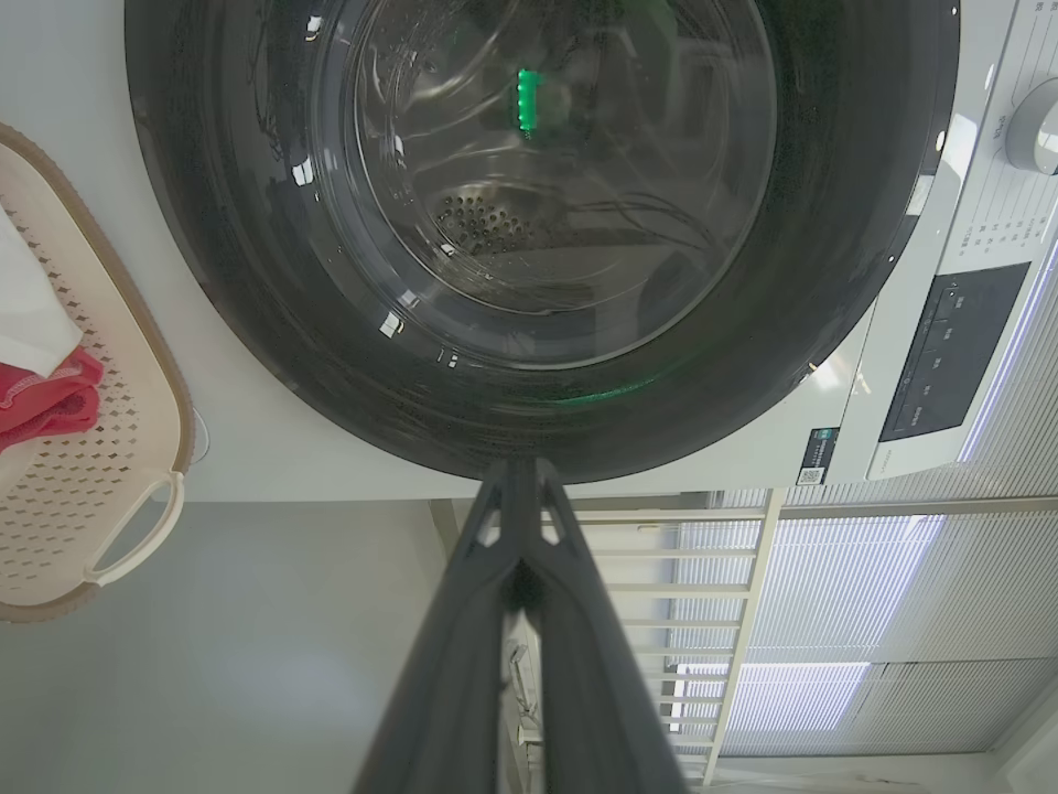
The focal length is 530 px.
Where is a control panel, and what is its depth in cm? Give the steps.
Location: (949, 354)
Edges: (915, 435), (983, 269)
Apparent size = √((983 − 915)² + (435 − 269)²) = 179 px
Real size ≈ 18.5 cm
Depth = focal length × real size / apparent size = 530 × 18.5 / 179 = 54.8 cm
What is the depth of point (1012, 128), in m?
0.442
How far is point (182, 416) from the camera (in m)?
0.478
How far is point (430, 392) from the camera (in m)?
0.473
